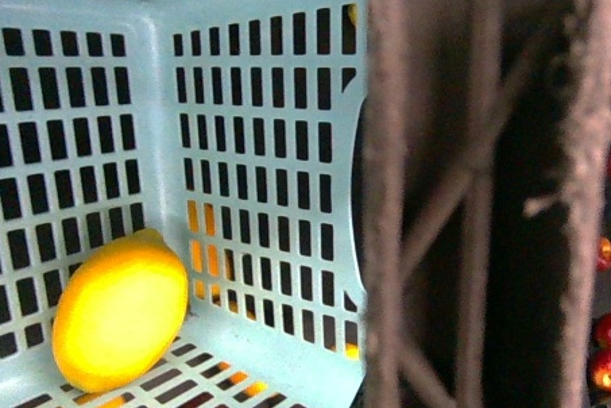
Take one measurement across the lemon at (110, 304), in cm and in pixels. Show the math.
Real size ≈ 6.4 cm
Edge pixels: (76, 270), (161, 355)
Size in pixels = √((161 − 76)² + (355 − 270)²) = 120 px
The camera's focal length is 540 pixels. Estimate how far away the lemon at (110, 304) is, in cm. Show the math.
Distance = focal length × real size ÷ size in pixels = 540 × 6.4 ÷ 120 = 28.8 cm
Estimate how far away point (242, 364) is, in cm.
31.5
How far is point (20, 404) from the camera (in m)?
0.277
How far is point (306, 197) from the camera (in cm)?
28.4
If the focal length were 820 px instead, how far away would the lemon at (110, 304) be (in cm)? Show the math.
Distance = focal length × real size ÷ size in pixels = 820 × 6.4 ÷ 120 = 43.7 cm
